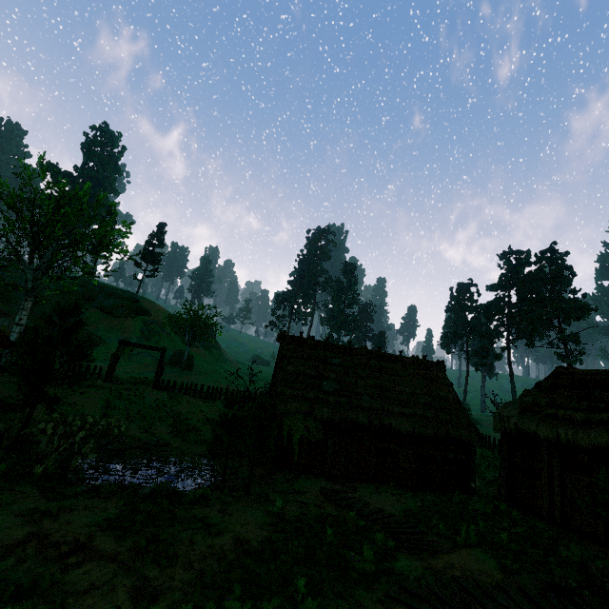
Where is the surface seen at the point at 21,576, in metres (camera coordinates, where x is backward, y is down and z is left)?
(-4.97, 4.44, 4.62)

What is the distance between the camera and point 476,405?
7925 cm

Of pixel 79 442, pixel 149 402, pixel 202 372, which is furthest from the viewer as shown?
pixel 202 372

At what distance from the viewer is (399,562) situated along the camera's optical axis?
7582 millimetres

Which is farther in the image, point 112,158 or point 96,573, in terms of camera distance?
point 112,158

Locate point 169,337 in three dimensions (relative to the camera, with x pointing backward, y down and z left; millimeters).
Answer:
(-56531, 6095, 24997)

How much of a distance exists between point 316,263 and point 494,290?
40.9 meters

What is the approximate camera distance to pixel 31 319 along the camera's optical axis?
1612 inches

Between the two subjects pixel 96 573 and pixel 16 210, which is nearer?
pixel 96 573

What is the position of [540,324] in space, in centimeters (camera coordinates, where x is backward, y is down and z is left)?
(-5984, 383, -4629)

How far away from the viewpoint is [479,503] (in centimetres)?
1377

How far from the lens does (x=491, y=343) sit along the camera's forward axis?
5878 cm

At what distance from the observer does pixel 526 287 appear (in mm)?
59094

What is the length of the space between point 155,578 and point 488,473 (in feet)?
86.4

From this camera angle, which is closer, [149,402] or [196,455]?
[196,455]

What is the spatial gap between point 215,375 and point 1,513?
1690 inches

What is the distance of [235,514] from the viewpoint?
9.51 m

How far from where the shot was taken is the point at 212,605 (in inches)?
195

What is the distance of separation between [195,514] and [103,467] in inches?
314

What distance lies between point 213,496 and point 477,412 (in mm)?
81178

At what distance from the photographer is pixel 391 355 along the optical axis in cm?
2250

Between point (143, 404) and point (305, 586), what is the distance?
69.4 feet

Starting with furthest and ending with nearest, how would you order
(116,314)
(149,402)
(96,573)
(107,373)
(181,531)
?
(116,314)
(107,373)
(149,402)
(181,531)
(96,573)
